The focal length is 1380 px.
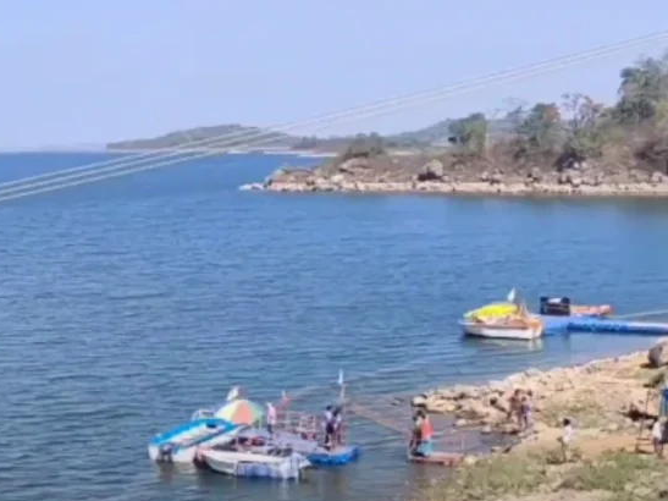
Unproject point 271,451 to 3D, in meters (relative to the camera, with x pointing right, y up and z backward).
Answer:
(-1.37, -4.41, -30.23)

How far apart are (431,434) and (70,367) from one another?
14103mm

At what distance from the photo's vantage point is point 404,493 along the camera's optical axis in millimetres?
28771

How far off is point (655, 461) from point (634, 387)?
35.6 feet

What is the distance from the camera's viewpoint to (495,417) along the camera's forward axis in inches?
1374

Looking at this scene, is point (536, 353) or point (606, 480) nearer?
point (606, 480)

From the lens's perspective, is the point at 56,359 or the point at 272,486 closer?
the point at 272,486

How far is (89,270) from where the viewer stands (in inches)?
2804

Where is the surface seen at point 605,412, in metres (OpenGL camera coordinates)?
(6.45, -3.86, -33.15)

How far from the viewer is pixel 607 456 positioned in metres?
26.6

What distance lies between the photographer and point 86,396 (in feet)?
124

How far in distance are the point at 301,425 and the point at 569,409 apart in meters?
6.61

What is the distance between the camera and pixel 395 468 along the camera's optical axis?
30.7 m

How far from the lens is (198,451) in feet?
100

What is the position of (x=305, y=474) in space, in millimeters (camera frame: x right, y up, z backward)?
(-610, -4862, -29891)

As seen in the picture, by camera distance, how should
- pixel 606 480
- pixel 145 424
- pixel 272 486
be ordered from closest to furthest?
pixel 606 480, pixel 272 486, pixel 145 424

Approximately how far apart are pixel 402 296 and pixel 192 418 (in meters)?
26.9

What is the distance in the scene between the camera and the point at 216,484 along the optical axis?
29374mm

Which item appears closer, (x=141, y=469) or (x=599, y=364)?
(x=141, y=469)

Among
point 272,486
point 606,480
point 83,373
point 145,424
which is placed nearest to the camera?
point 606,480

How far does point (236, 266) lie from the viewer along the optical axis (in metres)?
73.3

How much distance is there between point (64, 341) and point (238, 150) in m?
19.1

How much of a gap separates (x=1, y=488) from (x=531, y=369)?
62.6ft
